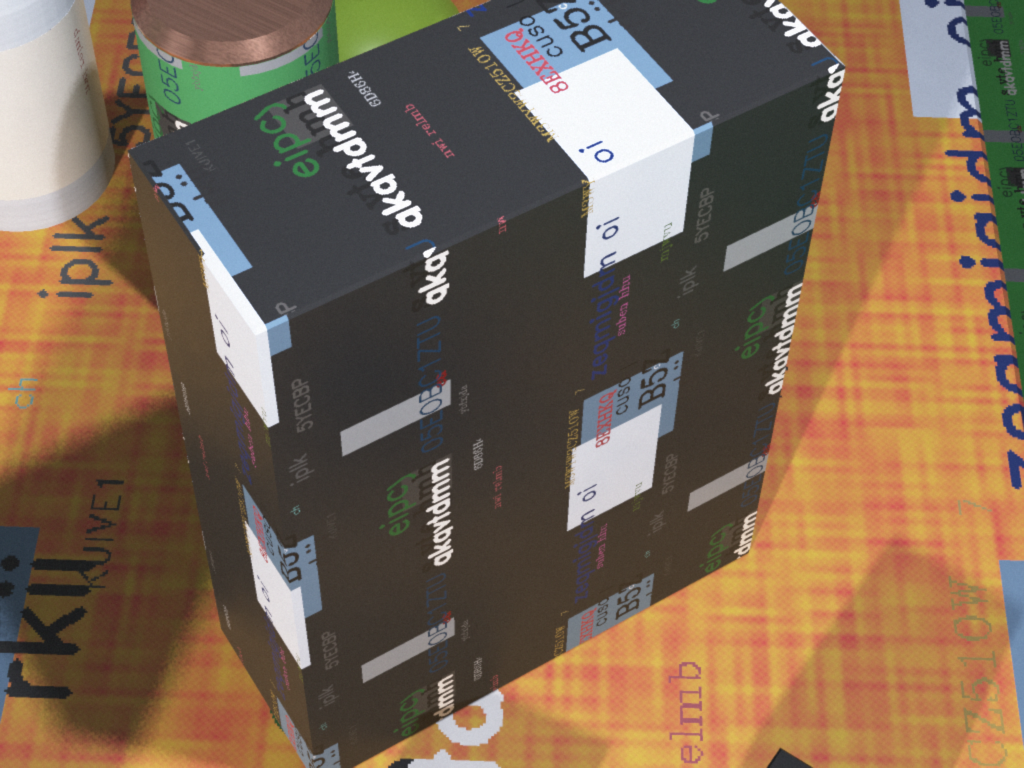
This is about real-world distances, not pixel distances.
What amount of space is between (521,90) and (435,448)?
82 mm

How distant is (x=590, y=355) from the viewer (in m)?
0.460

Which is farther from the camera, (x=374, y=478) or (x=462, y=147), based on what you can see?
(x=374, y=478)

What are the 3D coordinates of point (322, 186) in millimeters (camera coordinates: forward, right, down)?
(409, -38, -40)

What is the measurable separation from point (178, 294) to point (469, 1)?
320 millimetres

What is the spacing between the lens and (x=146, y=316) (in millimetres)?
637

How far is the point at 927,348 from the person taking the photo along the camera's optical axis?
2.078ft

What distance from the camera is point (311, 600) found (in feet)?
1.540

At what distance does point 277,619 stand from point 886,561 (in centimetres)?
19.0

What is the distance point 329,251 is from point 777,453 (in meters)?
0.243

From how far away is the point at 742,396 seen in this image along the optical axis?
0.515 meters

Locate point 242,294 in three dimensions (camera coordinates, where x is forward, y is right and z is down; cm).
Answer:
(39.2, -5.2, -1.7)

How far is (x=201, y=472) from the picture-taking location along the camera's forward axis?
49.5 centimetres

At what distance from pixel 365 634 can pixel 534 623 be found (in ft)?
0.206

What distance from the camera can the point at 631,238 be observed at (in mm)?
435

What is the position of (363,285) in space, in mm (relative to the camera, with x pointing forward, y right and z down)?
(395, -29, -19)

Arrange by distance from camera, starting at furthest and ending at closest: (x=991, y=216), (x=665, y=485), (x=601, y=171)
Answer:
(x=991, y=216) → (x=665, y=485) → (x=601, y=171)

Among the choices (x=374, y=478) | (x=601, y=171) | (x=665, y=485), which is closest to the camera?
(x=601, y=171)

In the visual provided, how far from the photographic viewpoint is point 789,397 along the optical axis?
62.1 centimetres

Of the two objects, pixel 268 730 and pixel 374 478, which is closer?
pixel 374 478

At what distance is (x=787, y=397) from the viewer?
62.1 centimetres

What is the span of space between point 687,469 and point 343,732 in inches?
4.39

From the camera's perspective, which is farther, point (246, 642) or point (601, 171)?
point (246, 642)
